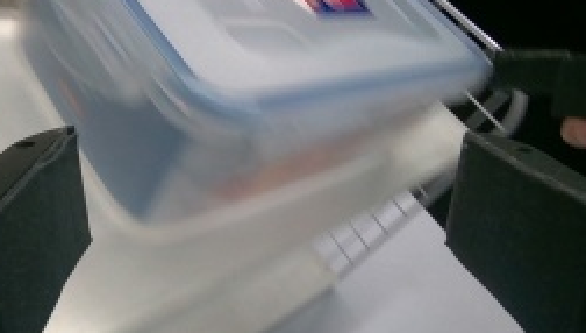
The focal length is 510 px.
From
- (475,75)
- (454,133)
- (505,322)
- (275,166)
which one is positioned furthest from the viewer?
(505,322)

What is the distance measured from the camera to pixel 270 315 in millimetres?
412

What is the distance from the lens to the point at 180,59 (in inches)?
5.12

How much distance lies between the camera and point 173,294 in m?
0.162

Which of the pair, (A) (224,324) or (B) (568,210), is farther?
(A) (224,324)

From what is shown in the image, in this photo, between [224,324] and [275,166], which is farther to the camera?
[224,324]

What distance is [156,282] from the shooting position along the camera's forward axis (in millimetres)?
162

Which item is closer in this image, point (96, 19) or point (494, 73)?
point (96, 19)

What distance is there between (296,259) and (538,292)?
38.9 centimetres

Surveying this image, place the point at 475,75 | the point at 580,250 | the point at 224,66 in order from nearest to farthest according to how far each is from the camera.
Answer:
the point at 580,250 → the point at 224,66 → the point at 475,75

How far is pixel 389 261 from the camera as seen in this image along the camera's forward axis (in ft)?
1.840

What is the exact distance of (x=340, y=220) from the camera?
9.33 inches

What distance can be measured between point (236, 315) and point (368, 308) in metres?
0.157

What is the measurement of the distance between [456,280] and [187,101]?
0.544 metres

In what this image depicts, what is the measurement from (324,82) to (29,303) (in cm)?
11.2

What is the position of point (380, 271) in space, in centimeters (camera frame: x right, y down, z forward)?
(9.0, 11.0, 54.3)

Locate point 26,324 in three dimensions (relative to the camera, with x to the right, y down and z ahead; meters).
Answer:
(-0.043, 0.026, 0.077)

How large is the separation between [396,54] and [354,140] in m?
0.041

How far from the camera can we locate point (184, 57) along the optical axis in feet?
0.433

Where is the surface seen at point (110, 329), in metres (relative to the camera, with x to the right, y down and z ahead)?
(-0.054, 0.048, 0.143)

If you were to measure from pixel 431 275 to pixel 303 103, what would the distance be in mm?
478

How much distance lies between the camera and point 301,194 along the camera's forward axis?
0.763ft

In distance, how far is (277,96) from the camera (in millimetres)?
145
